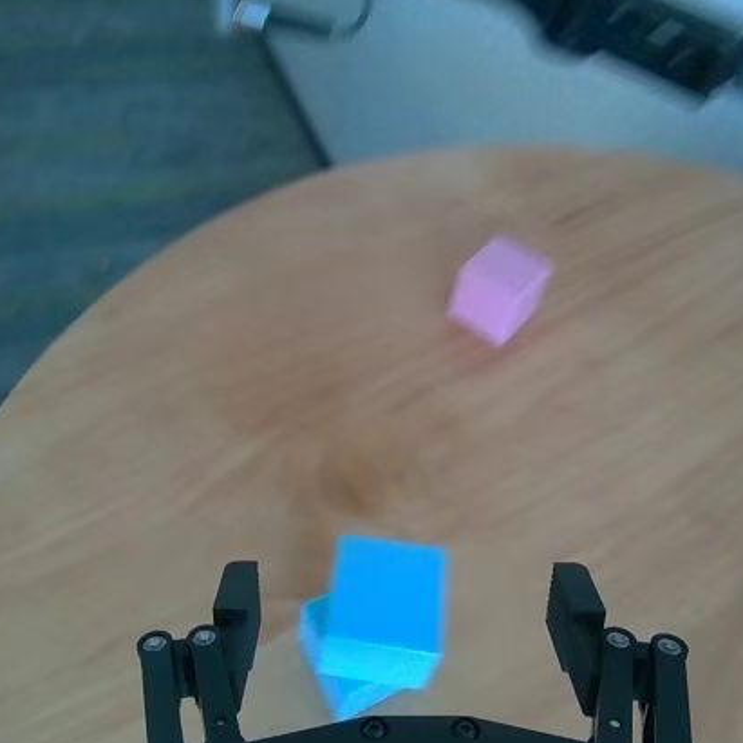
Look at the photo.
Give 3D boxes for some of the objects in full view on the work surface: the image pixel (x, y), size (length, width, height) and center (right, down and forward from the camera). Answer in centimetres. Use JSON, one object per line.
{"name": "pink cube", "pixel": [499, 288], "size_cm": [3.5, 3.5, 3.1], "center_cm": [5.9, -3.4, 32.9]}

